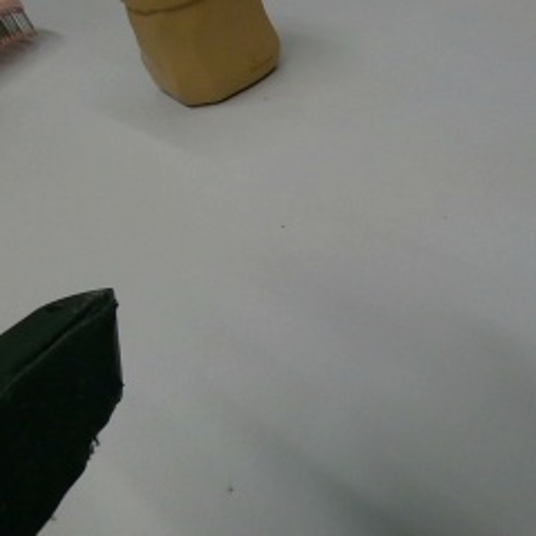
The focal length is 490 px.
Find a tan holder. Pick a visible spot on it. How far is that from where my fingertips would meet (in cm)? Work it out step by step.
Where the fingertips would meet: at (345, 296), depth ≈ 11.2 cm
Tan holder: at (204, 43), depth ≈ 26.7 cm
Forward = object depth - fingertip depth = 26.7 - 11.2 = 15.5 cm
Right of the fingertips ≈ -6.6 cm
Down from the fingertips ≈ -13.0 cm
Total distance = √(forward² + right² + down²) = √(15.5² + (-6.6)² + (-13.0)²) = 21.3 cm
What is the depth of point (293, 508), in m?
0.139
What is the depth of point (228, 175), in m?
0.247
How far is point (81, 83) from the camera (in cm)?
34.6
